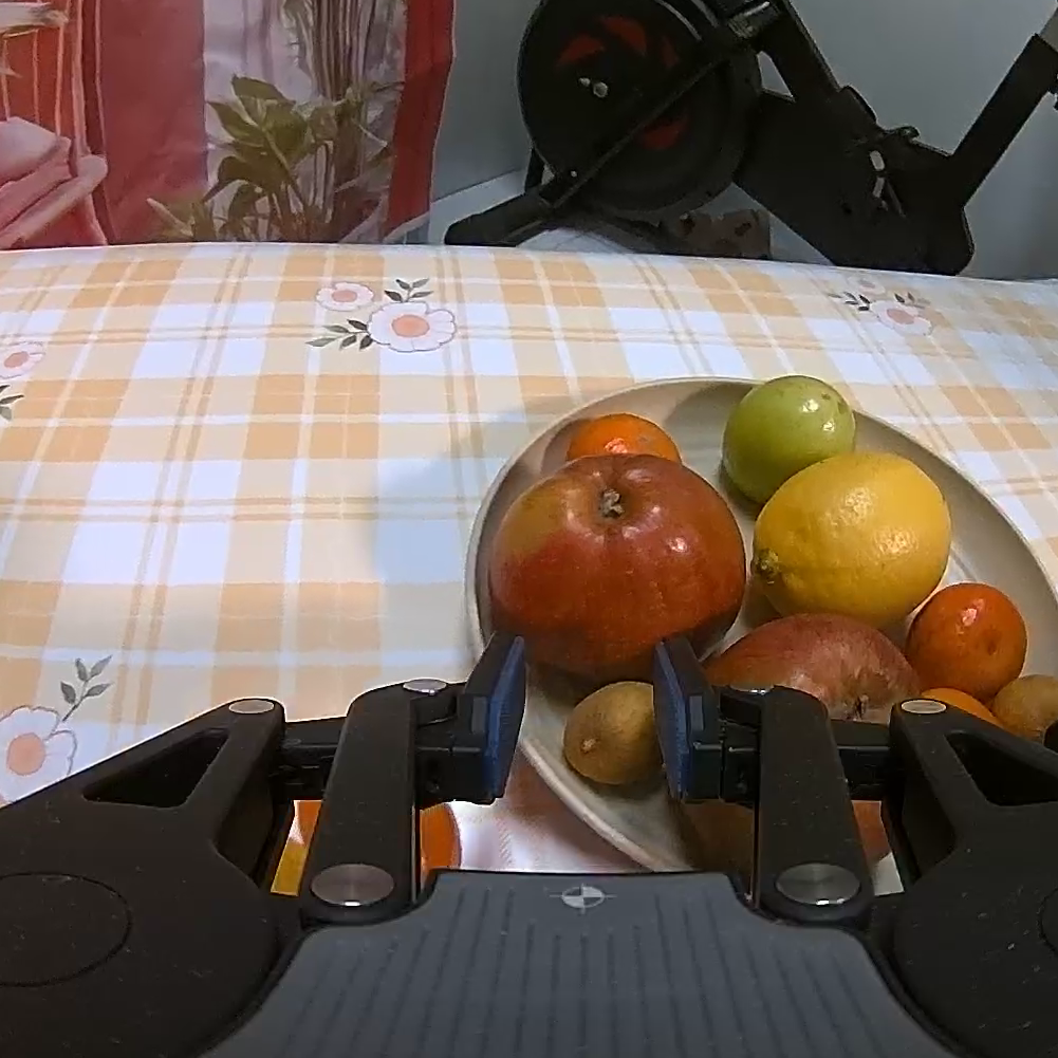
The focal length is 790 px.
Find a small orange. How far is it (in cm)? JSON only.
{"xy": [614, 429], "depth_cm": 24.7}
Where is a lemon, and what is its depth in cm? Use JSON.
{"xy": [855, 539], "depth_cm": 20.6}
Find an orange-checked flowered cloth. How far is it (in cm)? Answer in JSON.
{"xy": [69, 500], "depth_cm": 23.0}
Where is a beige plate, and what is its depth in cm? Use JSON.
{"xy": [638, 820], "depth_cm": 17.5}
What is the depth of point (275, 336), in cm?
31.2
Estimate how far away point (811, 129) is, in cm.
110.0
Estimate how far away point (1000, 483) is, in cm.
31.7
